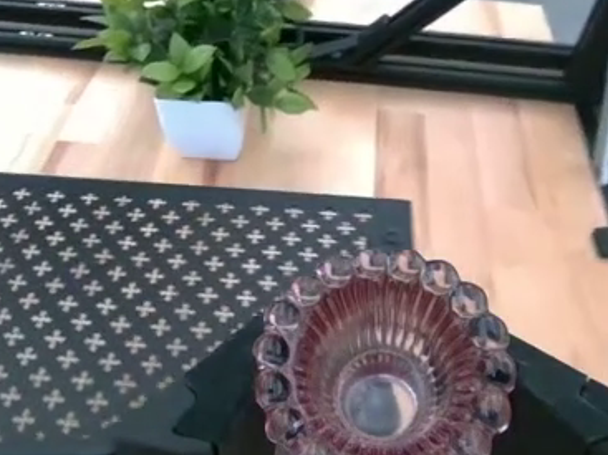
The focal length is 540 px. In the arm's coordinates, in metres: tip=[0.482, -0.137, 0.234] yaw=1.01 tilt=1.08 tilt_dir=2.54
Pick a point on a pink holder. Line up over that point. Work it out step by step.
Pink holder: pixel (385, 379)
Where the gripper would land: (370, 341)
Error right in the picture ≈ -0.001 m
Error up in the picture ≈ -0.015 m
Picture right, in the arm's axes = (cos(yaw), sin(yaw)) = (cos(1.01), sin(1.01)) = (0.532, 0.847)
Picture up, in the arm's axes = (-sin(yaw), cos(yaw)) = (-0.847, 0.532)
Move = error right × picture right + error up × picture up = -0.001 × (0.532, 0.847) + (-0.015) × (-0.847, 0.532) = (0.012, -0.009) m
Goal = tip + move = (0.482, -0.137) + (0.012, -0.009) = (0.494, -0.146) m
Distance to move = √(0.012² + (-0.009)²) = 0.015 m
Lined up to begin with (within 0.02 m)? 0.015 < 0.02, so yes
